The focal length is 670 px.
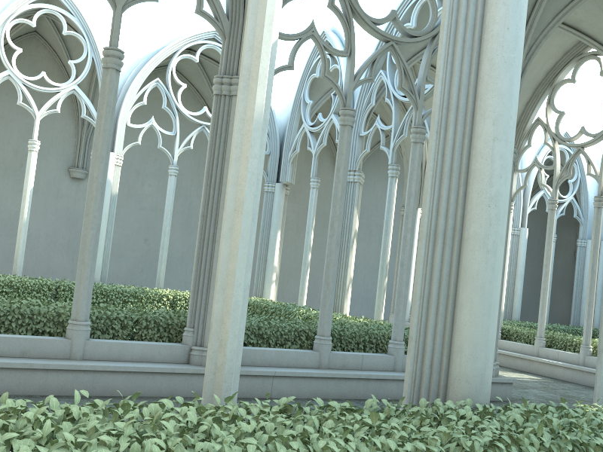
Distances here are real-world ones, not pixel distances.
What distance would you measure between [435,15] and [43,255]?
13.9 m

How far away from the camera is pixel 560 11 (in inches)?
429

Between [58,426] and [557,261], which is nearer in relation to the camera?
[58,426]

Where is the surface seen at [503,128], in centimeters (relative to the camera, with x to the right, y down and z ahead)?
(132, -64, 439)

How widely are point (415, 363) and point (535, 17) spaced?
26.6ft

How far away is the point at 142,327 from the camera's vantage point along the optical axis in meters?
8.54

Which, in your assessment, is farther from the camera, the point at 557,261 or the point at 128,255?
the point at 557,261

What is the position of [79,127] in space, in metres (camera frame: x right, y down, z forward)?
(-6.56, -2.90, 19.94)

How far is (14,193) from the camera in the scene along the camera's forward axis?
1925 centimetres

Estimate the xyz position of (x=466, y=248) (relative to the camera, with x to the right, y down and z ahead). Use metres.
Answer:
(1.09, 0.15, 4.39)

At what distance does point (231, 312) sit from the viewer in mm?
3755

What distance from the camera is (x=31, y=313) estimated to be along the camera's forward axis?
797 centimetres

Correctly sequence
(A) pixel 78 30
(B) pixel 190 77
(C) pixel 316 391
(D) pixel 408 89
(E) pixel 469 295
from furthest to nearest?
(B) pixel 190 77
(A) pixel 78 30
(D) pixel 408 89
(C) pixel 316 391
(E) pixel 469 295

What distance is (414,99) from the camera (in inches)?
403

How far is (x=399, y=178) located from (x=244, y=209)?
22151 mm

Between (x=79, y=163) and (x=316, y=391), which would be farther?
(x=79, y=163)

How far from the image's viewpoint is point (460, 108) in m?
4.51

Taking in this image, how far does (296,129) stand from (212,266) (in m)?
9.89

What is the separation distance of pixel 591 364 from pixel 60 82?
16.1m

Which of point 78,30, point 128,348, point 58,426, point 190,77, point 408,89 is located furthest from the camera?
point 190,77

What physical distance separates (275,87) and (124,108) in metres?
4.82

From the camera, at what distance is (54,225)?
1971 centimetres

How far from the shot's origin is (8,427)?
2.90m
